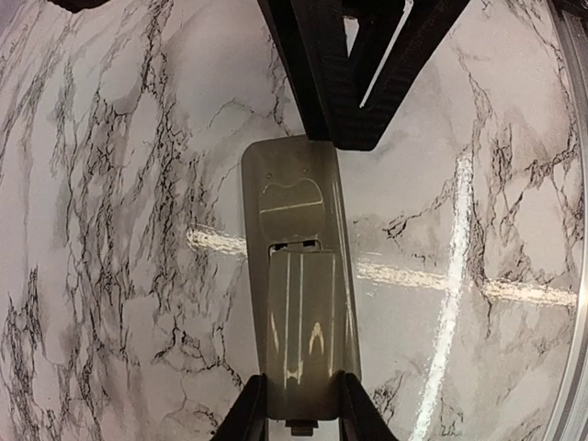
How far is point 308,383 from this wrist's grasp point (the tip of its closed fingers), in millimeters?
7

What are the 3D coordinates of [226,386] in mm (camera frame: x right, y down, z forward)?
(-41, 89, 156)

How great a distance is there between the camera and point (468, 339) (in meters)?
0.142

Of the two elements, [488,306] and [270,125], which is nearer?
[488,306]

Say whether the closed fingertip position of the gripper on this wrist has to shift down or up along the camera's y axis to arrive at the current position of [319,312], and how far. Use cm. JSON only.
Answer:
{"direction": "up", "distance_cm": 2.6}

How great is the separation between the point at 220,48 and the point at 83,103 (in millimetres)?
127

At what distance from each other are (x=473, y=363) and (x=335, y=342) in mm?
103

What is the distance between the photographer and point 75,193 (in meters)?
0.187

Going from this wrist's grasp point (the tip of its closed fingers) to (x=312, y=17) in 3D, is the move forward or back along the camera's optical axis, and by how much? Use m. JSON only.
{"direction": "back", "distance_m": 0.018}

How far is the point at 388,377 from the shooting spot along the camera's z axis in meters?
0.146

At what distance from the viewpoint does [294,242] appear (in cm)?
13.8

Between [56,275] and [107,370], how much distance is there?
82mm

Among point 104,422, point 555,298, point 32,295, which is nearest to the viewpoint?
point 555,298

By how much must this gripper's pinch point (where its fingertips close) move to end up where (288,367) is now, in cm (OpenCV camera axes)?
(-0.4, -1.0, -0.4)

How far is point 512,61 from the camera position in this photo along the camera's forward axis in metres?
0.158

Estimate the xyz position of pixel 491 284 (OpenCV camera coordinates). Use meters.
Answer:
(0.104, 0.031, 0.144)

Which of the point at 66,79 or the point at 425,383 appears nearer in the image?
the point at 425,383

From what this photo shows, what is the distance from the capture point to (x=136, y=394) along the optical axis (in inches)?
6.36

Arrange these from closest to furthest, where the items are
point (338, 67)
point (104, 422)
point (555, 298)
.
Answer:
point (338, 67), point (555, 298), point (104, 422)

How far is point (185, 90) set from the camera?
0.605 ft

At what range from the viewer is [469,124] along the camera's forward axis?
15.7cm

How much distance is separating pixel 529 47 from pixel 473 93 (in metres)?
0.078

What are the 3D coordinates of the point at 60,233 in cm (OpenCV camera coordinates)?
(-17.9, 0.5, 18.5)

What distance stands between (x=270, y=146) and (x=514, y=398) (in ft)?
0.651

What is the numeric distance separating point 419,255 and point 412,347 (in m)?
0.048

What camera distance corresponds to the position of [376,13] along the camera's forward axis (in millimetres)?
109

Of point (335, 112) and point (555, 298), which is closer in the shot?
point (335, 112)
